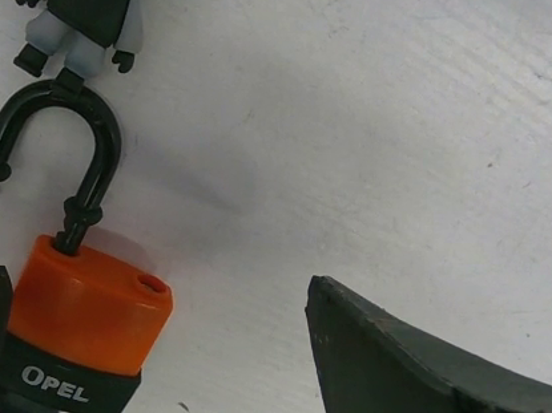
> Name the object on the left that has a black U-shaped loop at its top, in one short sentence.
It is a padlock.
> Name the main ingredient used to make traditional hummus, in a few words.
Chickpeas
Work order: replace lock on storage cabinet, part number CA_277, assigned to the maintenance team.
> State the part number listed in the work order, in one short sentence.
The part number is CA_277.
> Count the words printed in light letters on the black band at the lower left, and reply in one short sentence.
There is one word printed there.
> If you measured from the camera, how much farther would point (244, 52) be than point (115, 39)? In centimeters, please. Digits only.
2.1
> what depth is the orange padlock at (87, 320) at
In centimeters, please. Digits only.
14.6
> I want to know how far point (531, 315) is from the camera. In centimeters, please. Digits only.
21.1
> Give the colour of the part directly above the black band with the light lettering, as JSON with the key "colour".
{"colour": "orange"}
